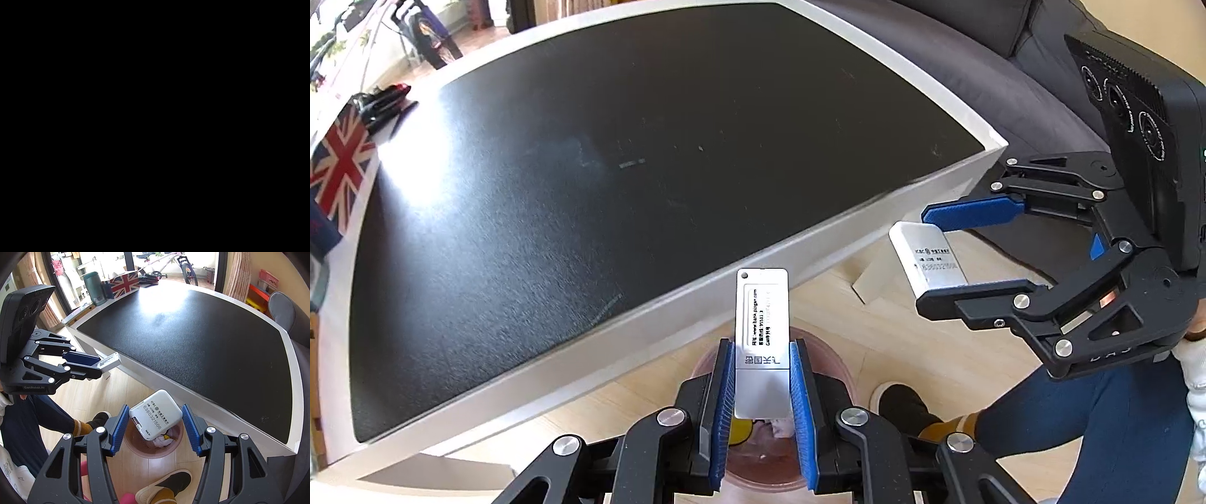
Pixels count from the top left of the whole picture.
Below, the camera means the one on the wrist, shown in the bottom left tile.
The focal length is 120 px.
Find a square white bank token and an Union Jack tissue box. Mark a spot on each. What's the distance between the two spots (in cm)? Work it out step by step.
Square white bank token: pixel (155, 419), depth ≈ 11.3 cm
Union Jack tissue box: pixel (124, 285), depth ≈ 39.0 cm
Gap across the image ≈ 46.2 cm
Depth gap = 39.0 - 11.3 = 27.7 cm
Total distance = √(gap across the image² + depth gap²) = √(46.2² + 27.7²) = 53.9 cm
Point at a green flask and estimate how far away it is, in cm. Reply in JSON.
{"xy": [94, 289], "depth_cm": 32.7}
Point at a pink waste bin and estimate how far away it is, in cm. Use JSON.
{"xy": [176, 444], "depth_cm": 34.3}
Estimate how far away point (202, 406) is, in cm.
17.6
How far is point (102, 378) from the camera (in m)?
0.74
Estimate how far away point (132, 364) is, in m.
0.22
